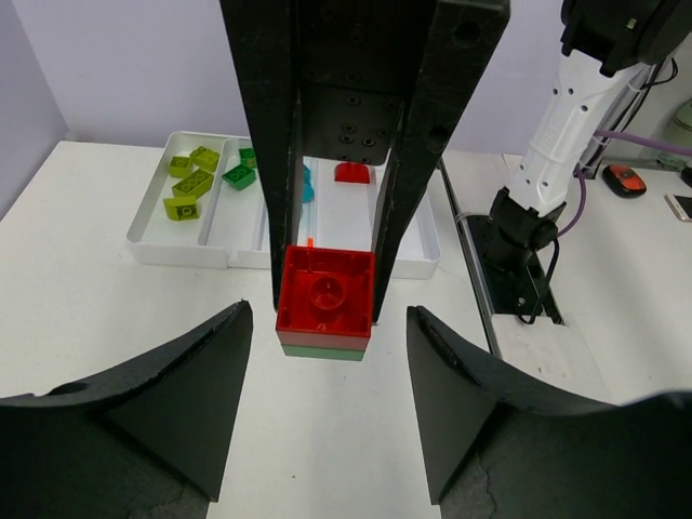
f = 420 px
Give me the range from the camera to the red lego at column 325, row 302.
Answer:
About 14.9 cm from the camera.
